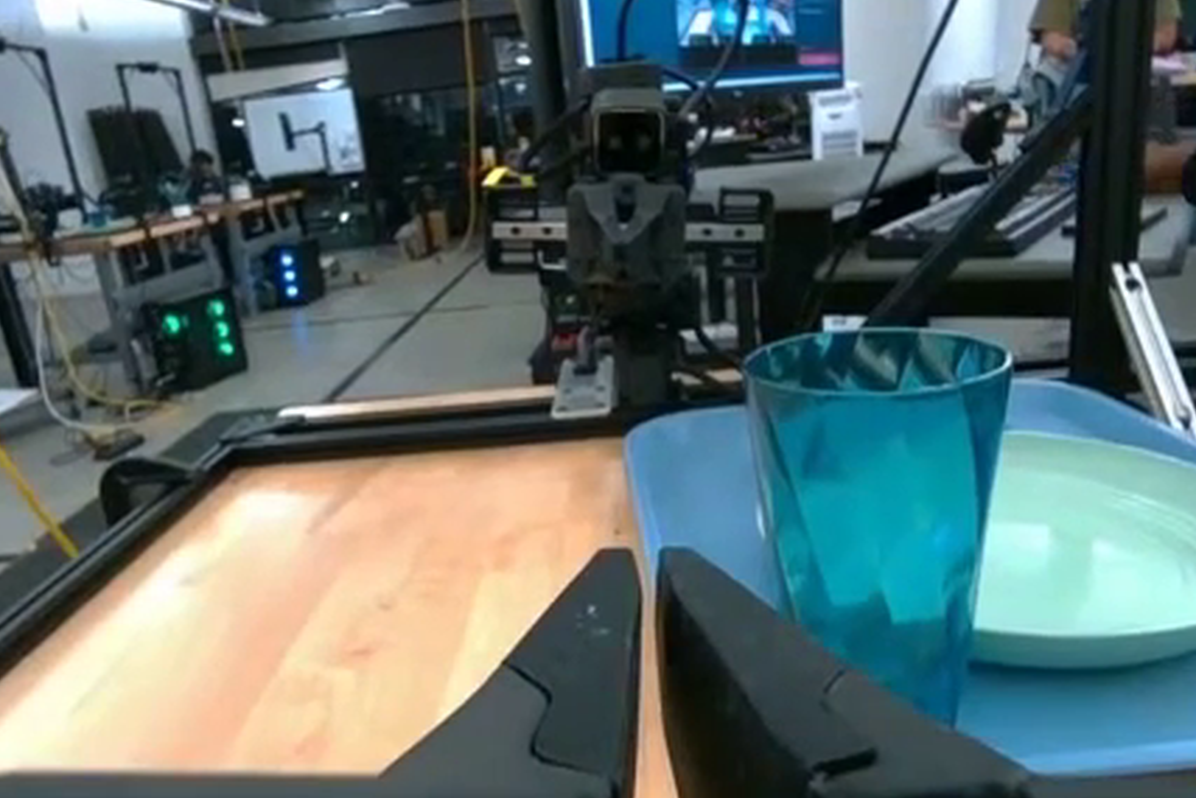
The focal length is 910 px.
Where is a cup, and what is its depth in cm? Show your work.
Pixel: (875, 401)
Edges: (760, 498), (981, 531)
Size in pixels = √((981 - 760)² + (531 - 498)²) = 223 px
Actual size ≈ 7.5 cm
Distance = focal length · actual size / size in pixels = 910 · 7.5 / 223 = 30.6 cm
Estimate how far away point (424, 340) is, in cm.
426.0
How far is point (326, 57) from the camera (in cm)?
533.3
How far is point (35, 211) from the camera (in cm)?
370.1
